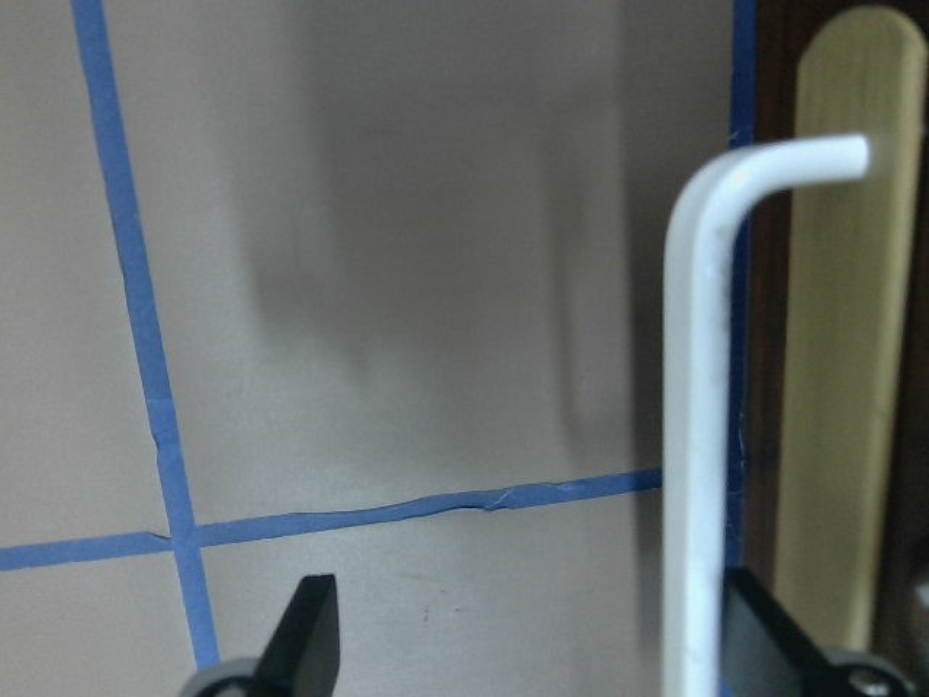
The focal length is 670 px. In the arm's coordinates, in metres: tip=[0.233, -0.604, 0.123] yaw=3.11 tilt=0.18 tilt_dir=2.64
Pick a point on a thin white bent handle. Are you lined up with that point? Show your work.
Thin white bent handle: at (711, 209)
Spot straight below the gripper: (450, 429)
Offset right in the image: about 0.047 m
Offset up in the image: about 0.089 m
Image right, in the arm's axes = (cos(yaw), sin(yaw)) = (cos(3.11), sin(3.11)) = (-1.000, 0.032)
Image up, in the arm's axes = (-sin(yaw), cos(yaw)) = (-0.032, -1.000)
Move = offset right * image right + offset up * image up = 0.047 * (-1.000, 0.032) + 0.089 * (-0.032, -1.000) = (-0.050, -0.087) m
Target = tip + move = (0.233, -0.604) + (-0.050, -0.087) = (0.183, -0.691) m
Distance to move = sqrt((-0.050)^2 + (-0.087)^2) = 0.100 m
Lined up (within 0.02 m)? 0.100 >= 0.02, so no
